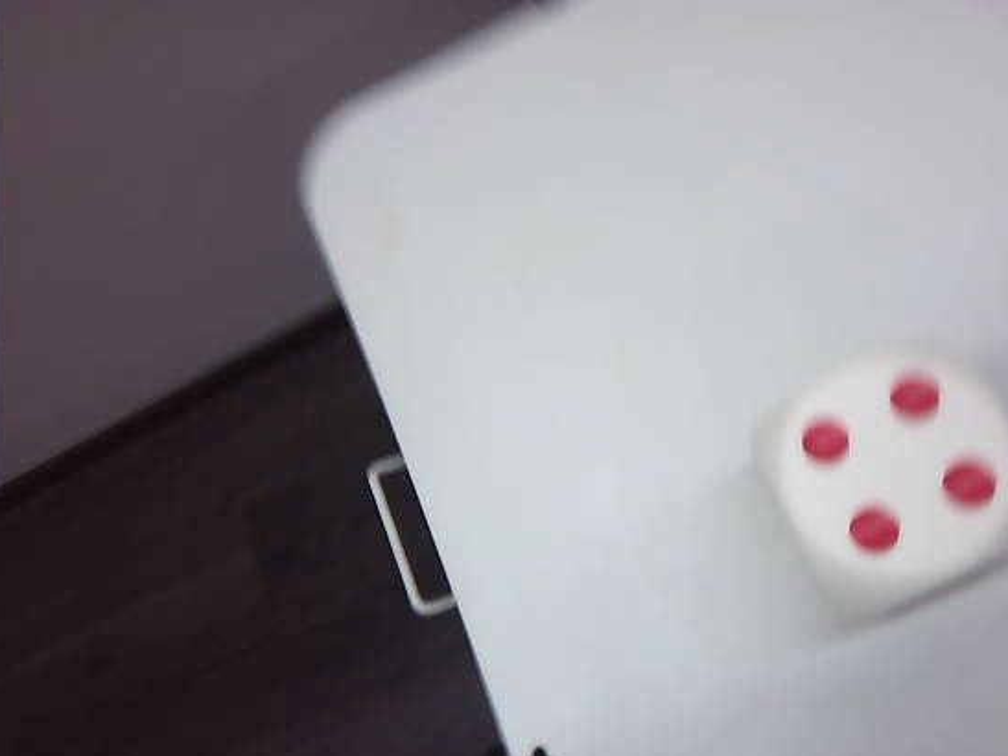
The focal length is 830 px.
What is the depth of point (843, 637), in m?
0.349
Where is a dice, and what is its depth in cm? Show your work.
Position in the image: (900, 478)
Edges: (849, 364), (957, 584)
Size in pixels = √((957 − 849)² + (584 − 364)²) = 245 px
Physical size ≈ 7.9 cm
Depth = focal length × physical size ÷ size in pixels = 830 × 7.9 ÷ 245 = 26.8 cm
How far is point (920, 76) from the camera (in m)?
0.387
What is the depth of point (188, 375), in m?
1.259
